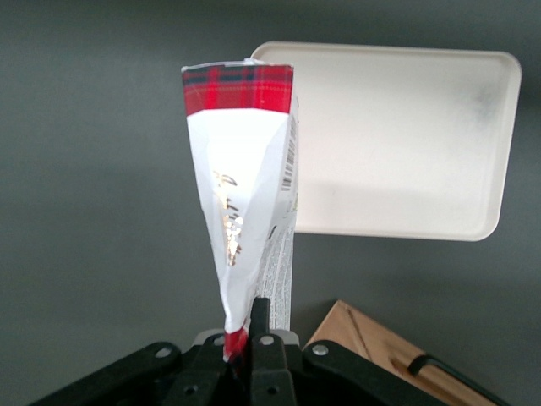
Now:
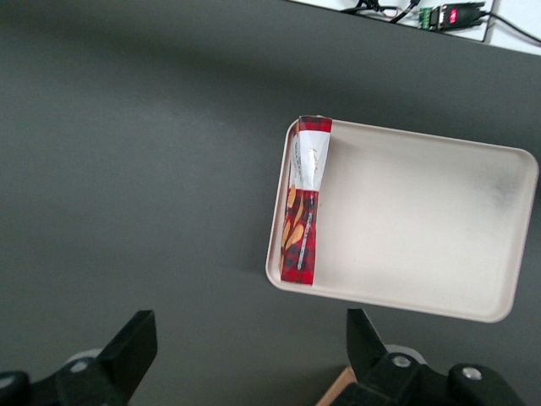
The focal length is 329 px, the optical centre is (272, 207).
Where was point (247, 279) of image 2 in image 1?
hidden
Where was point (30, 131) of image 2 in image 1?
out of view
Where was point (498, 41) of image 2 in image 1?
out of view
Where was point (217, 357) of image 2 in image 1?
[208, 305]
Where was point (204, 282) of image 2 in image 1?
[184, 233]
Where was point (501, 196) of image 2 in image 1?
[483, 108]
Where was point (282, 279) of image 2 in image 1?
hidden
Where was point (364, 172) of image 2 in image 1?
[335, 99]
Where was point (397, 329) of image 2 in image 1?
[384, 258]
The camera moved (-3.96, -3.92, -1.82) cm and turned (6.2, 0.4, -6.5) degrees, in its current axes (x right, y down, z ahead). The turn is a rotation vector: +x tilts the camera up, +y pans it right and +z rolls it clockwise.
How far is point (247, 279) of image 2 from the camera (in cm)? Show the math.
Match in image 1: hidden, so can't triangulate
Estimated depth ≈ 51.7 cm
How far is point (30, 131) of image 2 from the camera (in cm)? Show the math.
Match in image 1: out of view, so can't triangulate
Estimated depth ≈ 51.8 cm
